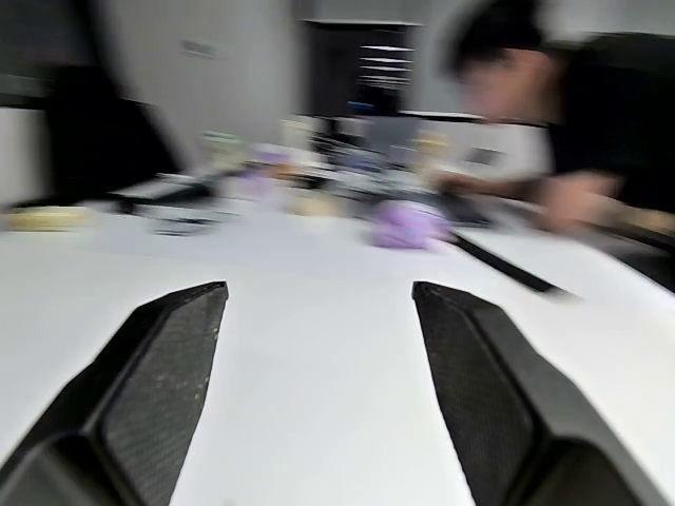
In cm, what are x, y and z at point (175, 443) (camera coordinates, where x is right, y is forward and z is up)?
(-3.3, 7.0, -3.8)

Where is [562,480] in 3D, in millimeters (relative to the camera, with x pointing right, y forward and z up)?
(37, 51, -33)

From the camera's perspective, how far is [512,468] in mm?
56

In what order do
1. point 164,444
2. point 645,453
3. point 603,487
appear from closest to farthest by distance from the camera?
1. point 603,487
2. point 164,444
3. point 645,453

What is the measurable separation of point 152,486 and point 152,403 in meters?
0.02

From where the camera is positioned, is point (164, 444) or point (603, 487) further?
point (164, 444)

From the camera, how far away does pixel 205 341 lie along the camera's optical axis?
0.09 meters

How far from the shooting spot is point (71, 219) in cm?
61.9

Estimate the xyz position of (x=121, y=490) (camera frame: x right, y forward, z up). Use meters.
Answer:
(-0.036, 0.055, -0.038)

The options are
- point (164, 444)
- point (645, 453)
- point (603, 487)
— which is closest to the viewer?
point (603, 487)

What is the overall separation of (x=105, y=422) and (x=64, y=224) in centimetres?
73.7

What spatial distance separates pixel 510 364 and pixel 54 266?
0.63m

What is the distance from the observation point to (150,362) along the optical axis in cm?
6.3

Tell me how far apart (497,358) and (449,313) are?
0.02 metres

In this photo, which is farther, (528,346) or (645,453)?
(645,453)

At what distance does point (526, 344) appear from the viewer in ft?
0.21

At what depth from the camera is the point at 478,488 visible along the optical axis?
6.6 cm

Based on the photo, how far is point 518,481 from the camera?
0.06 metres

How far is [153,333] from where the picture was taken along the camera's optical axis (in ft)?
0.21

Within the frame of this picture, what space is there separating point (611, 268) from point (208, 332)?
72.0 centimetres

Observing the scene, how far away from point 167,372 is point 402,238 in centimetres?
55.9

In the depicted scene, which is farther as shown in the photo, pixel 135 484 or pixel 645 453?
pixel 645 453

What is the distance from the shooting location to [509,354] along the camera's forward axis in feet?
0.20
